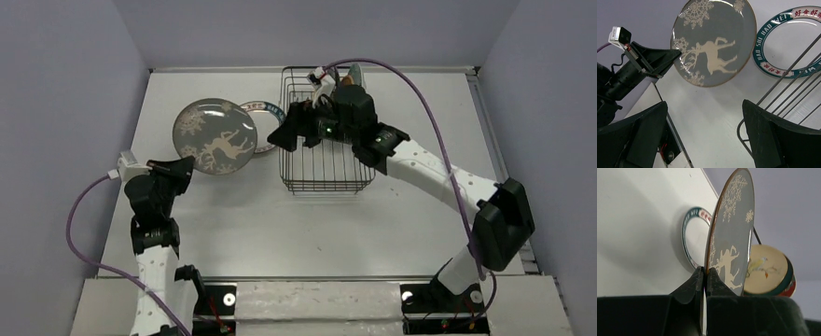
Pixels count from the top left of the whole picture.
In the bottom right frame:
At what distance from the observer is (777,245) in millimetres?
770

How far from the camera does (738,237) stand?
200mm

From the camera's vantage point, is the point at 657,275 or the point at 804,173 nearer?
the point at 657,275

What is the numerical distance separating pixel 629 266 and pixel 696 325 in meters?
0.230

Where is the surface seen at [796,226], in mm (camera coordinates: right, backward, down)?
(396, -649, -115)

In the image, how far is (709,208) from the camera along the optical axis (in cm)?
52.3

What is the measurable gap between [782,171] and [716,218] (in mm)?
498

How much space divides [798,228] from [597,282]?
73.4 cm

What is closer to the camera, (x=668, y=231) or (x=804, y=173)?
(x=668, y=231)

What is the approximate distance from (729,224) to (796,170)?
0.479m

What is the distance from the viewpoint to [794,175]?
496 mm

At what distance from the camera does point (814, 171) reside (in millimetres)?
473

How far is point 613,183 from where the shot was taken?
0.808ft

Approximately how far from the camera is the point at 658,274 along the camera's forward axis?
0.983 ft

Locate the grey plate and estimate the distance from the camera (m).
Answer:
(732, 227), 0.180 m

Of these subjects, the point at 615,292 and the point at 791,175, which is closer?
the point at 615,292

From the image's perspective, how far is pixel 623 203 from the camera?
0.833 feet

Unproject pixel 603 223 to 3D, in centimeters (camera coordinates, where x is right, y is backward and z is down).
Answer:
(-16.0, -22.7, -4.3)
